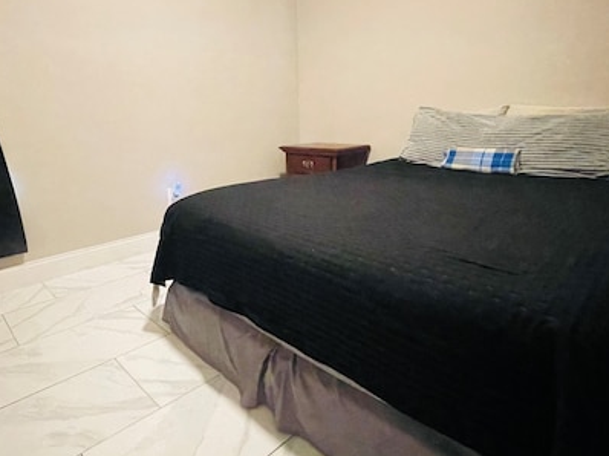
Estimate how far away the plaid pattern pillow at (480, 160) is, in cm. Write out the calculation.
Endpoints: (442, 160), (518, 161)
Physical size: about 38.8 cm
Apparent size = sqrt((518 - 442)^2 + (161 - 160)^2) = 76 px
Focal length: about 380 px
Distance = focal length * physical size / apparent size = 380 * 38.8 / 76 = 194.0 cm
